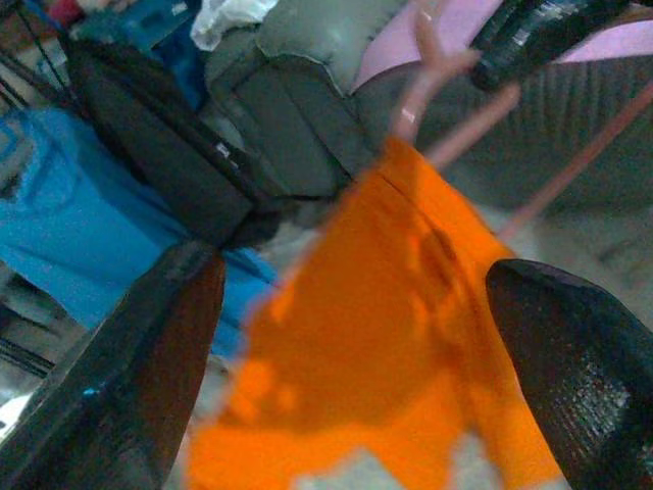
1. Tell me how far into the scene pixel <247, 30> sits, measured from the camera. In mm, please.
937 millimeters
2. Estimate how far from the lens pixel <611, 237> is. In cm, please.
87.3 centimeters
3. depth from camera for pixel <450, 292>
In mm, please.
134 millimeters
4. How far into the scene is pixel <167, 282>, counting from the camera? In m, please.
0.073 meters
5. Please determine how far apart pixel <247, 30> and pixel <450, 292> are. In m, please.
0.975 meters
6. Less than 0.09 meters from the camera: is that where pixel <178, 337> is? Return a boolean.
true
